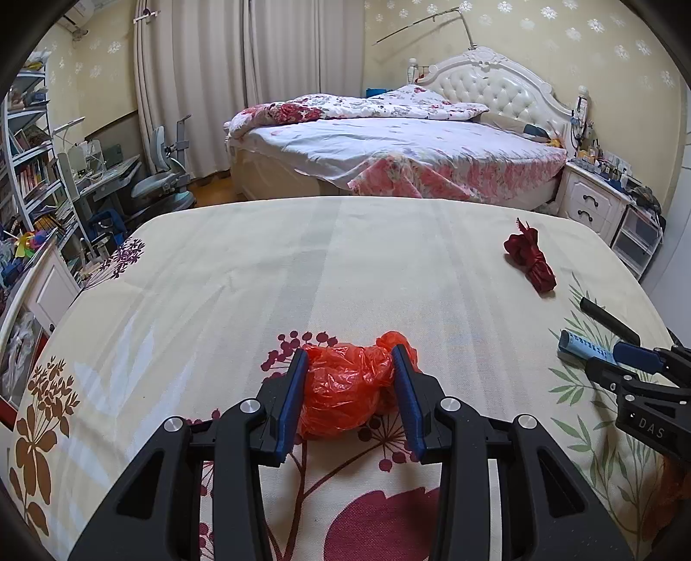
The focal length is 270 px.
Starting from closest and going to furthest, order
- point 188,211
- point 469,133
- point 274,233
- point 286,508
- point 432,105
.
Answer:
point 286,508
point 274,233
point 188,211
point 469,133
point 432,105

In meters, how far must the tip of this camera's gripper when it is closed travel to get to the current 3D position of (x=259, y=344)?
0.07

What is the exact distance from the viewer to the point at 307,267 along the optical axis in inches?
9.08

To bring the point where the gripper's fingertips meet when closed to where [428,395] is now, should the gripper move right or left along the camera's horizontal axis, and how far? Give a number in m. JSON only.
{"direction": "right", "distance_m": 0.027}

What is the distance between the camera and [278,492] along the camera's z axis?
0.10 m

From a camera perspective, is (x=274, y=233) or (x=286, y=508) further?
(x=274, y=233)

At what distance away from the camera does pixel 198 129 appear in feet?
6.12

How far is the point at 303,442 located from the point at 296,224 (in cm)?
22.9

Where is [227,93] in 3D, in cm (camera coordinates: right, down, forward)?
(-115.6, -186.7, 179.4)

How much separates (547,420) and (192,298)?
287 millimetres

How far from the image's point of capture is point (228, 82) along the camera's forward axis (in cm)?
172.3

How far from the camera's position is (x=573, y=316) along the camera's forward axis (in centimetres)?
17.7

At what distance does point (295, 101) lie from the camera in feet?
5.02

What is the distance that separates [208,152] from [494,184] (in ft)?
8.18

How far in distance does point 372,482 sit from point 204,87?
9.269ft

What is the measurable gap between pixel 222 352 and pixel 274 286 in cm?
7.2

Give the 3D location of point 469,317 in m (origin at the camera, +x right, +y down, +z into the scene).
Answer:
(0.090, 0.021, 0.184)

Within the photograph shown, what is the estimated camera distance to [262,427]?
2.78 inches

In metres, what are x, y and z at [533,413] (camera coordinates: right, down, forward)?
(0.115, 0.077, 0.123)

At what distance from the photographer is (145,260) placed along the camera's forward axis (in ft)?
0.84

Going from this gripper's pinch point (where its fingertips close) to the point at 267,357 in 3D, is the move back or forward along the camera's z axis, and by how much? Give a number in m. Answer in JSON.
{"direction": "forward", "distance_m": 0.032}

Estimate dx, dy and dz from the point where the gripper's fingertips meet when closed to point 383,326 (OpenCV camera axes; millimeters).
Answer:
(24, -10, 51)

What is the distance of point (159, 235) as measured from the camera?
0.30 metres

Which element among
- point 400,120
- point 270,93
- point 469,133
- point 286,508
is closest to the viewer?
point 286,508

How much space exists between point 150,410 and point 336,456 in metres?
0.13

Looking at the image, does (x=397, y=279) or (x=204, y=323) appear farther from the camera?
(x=397, y=279)

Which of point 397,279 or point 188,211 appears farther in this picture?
point 188,211
